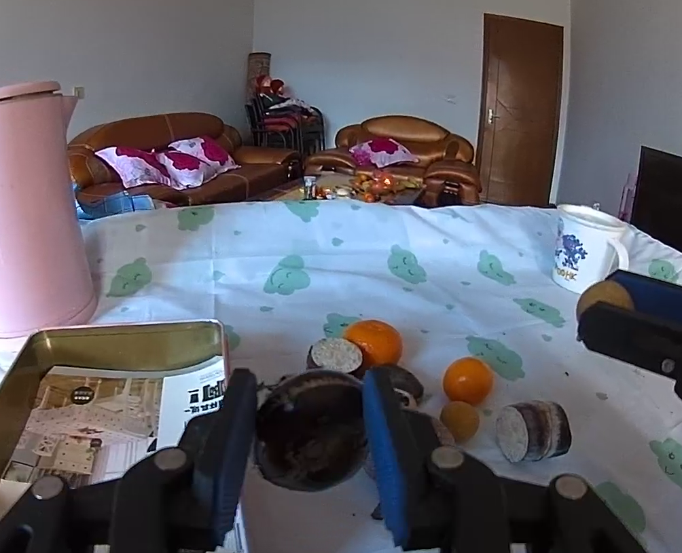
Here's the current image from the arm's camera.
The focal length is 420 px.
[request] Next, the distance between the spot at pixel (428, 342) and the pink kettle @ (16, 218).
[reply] It's about 37.0 centimeters.
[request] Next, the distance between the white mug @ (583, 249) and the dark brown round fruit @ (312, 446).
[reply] It's about 46.0 centimeters.
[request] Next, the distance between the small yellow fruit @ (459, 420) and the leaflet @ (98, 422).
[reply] It's about 23.5 centimeters.
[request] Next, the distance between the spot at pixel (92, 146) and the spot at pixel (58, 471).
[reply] It's about 267.8 centimeters.
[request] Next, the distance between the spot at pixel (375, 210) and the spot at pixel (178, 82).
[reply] It's about 350.1 centimeters.
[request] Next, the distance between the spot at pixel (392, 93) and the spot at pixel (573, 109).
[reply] It's about 193.9 centimeters.
